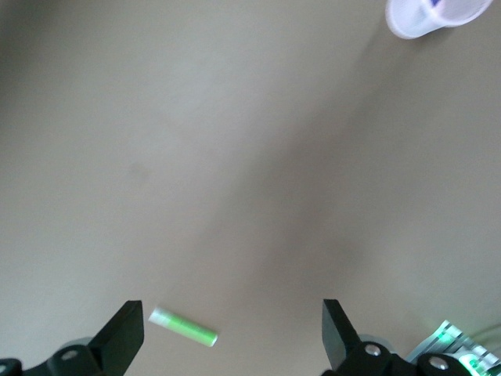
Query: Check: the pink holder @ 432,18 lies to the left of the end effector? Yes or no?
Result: no
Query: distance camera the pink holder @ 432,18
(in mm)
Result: approximately 387 mm
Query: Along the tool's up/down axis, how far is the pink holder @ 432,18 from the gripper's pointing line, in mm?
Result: up: 264 mm
